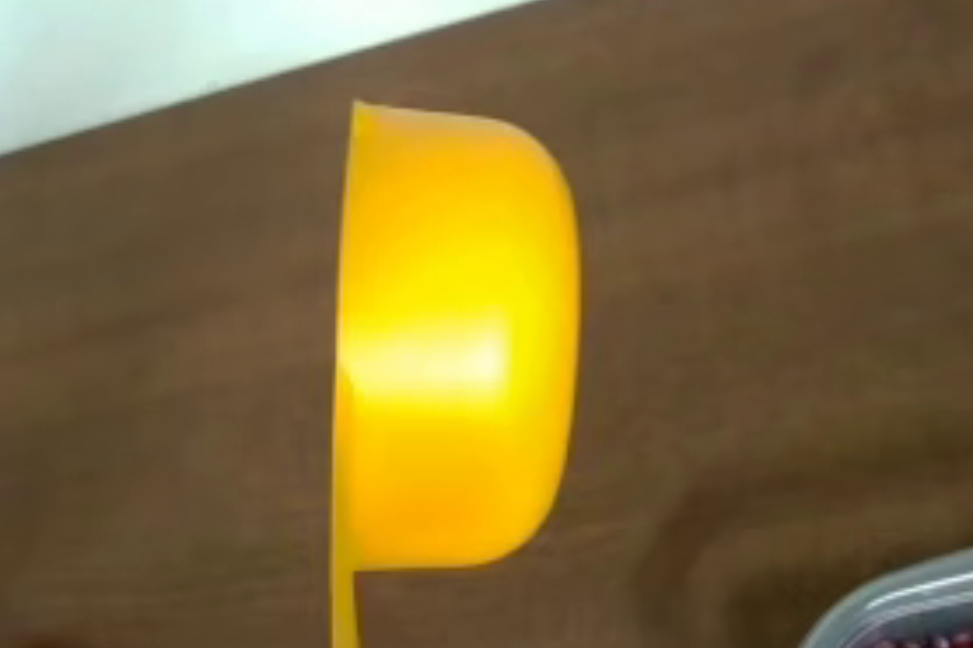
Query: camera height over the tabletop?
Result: 39.8 cm.
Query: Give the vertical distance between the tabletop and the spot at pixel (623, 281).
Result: 0.0 cm.
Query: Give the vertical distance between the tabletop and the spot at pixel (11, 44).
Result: 6.1 cm.
